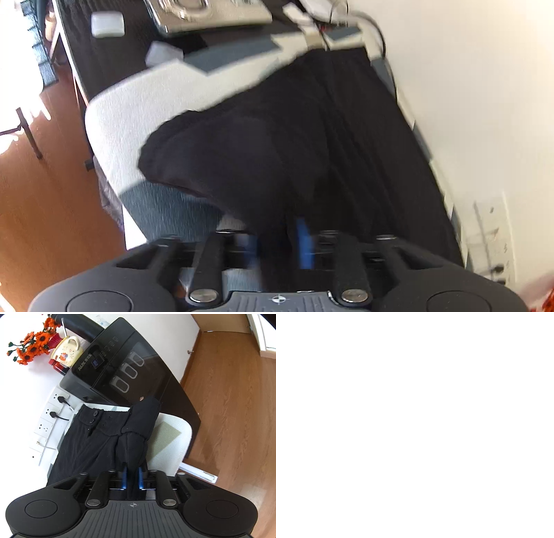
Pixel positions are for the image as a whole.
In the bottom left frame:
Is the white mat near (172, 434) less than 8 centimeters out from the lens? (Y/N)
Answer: N.
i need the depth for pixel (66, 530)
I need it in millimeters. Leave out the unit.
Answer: 36
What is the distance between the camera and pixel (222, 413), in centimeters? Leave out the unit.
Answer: 79.6
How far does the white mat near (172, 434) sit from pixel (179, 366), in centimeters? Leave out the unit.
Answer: 120.6
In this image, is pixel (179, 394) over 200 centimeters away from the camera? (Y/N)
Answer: N.
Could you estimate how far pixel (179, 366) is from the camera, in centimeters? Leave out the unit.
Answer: 108.7
